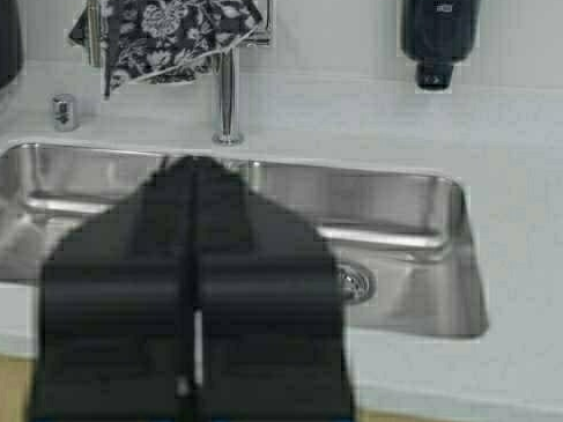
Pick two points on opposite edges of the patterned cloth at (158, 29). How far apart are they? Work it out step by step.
True span: about 22.6 cm
Edges: (101, 41), (257, 10)
Apparent span = sqrt((257 - 101)^2 + (41 - 10)^2) = 159 px
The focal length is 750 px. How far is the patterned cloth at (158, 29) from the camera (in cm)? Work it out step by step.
Distance from the camera = focal length * true span / apparent span = 750 * 22.6 / 159 = 106.6 cm
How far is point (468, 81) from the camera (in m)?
1.121
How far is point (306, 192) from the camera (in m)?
1.115
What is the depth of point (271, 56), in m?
1.163
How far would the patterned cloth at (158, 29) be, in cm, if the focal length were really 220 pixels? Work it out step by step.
Distance from the camera = focal length * true span / apparent span = 220 * 22.6 / 159 = 31.3 cm
